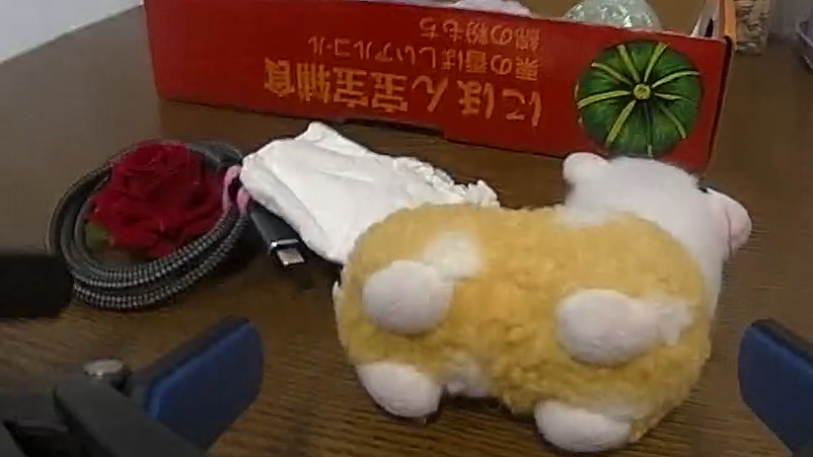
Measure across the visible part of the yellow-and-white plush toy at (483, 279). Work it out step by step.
Real size ≈ 9.9 cm
Endpoints: (347, 251), (713, 327)
Size in the image = √((713 − 347)² + (327 − 251)²) = 374 px
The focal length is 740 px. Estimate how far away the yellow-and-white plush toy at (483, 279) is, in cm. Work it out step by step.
Distance from the camera = focal length × real size ÷ size in the image = 740 × 9.9 ÷ 374 = 19.6 cm
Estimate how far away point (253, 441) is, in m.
0.186
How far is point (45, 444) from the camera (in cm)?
7.2
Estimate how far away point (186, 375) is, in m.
0.099
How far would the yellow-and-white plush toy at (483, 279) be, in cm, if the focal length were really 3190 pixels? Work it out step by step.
Distance from the camera = focal length × real size ÷ size in the image = 3190 × 9.9 ÷ 374 = 84.4 cm
